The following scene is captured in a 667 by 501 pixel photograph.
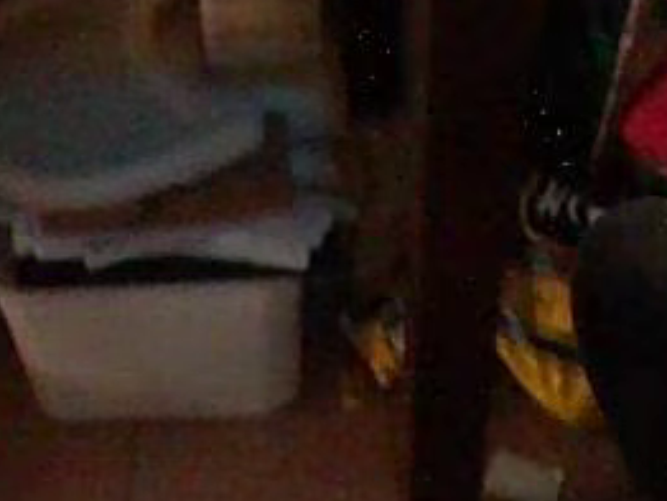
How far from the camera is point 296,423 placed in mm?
1074

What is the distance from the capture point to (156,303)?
0.957 meters

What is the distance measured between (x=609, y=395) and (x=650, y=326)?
0.47 inches

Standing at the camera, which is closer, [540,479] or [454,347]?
[454,347]

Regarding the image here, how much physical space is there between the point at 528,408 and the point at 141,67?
532mm

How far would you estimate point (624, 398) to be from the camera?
0.315 ft

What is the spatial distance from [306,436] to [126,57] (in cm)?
44.8

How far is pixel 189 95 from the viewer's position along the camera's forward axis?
1.044 m

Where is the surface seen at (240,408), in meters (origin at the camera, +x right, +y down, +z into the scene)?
(-0.098, 0.163, 1.077)

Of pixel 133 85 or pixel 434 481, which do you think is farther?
pixel 133 85

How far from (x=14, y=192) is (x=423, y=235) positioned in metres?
0.458

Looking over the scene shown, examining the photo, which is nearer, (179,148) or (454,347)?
(454,347)

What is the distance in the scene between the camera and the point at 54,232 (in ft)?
3.080

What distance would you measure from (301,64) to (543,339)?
378 millimetres

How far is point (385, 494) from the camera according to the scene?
100.6 cm

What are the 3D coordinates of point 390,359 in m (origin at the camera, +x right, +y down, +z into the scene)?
(0.055, 0.109, 1.062)

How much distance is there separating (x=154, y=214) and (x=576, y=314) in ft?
2.832

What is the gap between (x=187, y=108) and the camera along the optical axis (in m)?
1.028

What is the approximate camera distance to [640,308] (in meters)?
0.092

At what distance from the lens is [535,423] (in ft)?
3.462

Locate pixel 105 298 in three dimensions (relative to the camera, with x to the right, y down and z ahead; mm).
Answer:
(-213, 45, 949)
